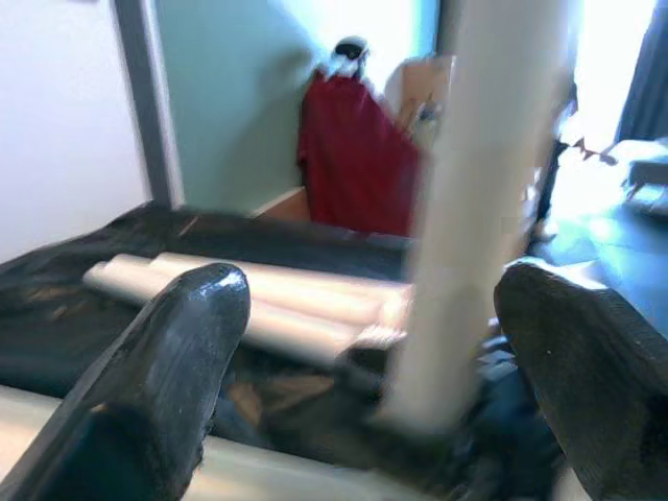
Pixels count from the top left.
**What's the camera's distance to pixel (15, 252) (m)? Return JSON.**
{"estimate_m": 0.63}

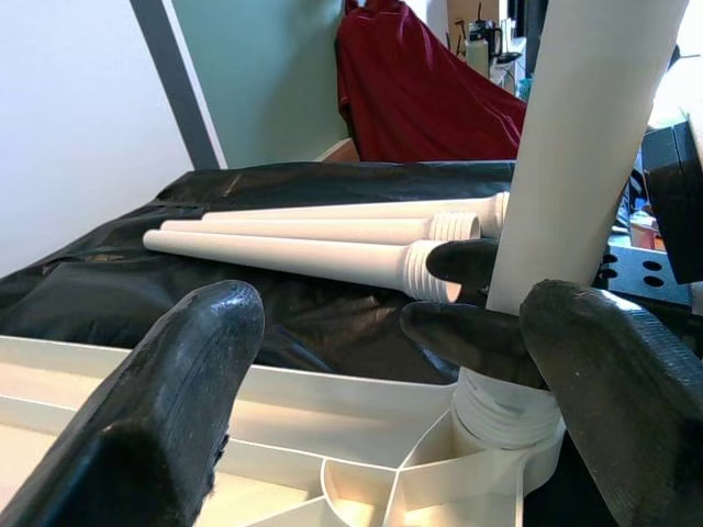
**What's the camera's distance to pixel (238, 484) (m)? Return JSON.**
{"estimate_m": 0.22}

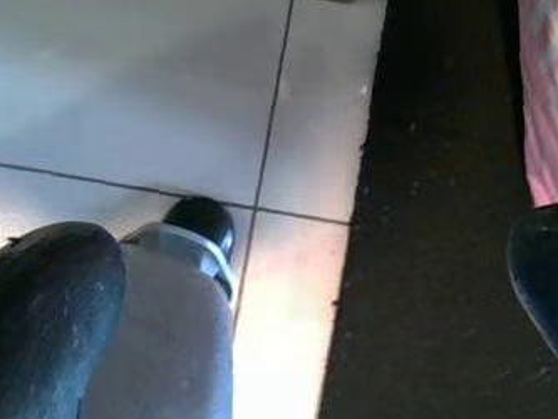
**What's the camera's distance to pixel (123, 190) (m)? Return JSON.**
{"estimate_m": 0.60}

